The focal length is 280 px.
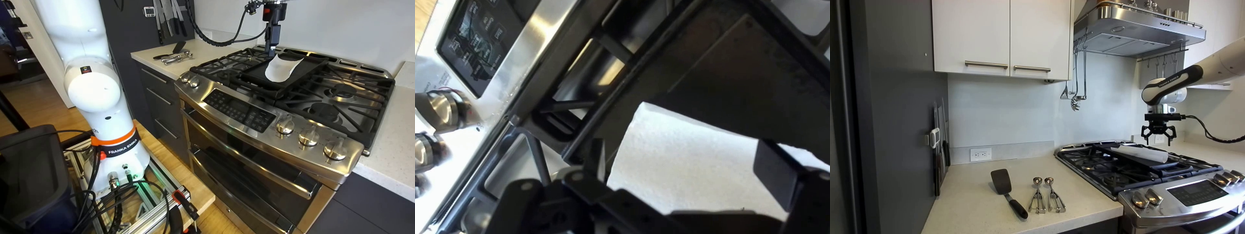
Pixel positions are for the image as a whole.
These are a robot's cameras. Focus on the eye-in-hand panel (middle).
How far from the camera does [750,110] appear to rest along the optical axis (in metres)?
0.247

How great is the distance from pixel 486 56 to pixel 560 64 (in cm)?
11.3

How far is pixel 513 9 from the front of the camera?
0.288 metres

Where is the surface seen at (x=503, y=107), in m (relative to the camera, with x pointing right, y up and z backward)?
(-0.127, 0.010, -0.302)

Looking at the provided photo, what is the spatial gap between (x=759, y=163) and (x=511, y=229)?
0.130 meters

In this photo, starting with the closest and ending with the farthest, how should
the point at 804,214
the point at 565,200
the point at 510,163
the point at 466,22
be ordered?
the point at 804,214
the point at 565,200
the point at 466,22
the point at 510,163

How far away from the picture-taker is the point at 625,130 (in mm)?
265

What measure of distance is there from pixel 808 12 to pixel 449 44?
0.379 metres

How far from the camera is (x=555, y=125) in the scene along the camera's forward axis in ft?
1.016

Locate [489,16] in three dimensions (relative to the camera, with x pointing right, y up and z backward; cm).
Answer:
(-14.0, 10.6, -29.9)

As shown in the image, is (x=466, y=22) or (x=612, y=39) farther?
(x=466, y=22)

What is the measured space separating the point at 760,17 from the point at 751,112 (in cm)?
7.9

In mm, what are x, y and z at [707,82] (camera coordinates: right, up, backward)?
(74, 29, -241)

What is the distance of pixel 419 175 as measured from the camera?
369 millimetres

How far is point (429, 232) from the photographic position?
15.08 inches

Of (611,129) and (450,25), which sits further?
(450,25)

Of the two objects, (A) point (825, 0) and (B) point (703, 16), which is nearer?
(B) point (703, 16)

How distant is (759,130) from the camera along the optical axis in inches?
9.93

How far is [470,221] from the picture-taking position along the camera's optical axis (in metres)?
0.414

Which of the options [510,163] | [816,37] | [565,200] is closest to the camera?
[565,200]

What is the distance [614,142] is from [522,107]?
0.299 feet

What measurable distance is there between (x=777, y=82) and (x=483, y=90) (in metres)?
0.294

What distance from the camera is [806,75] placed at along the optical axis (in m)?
0.232
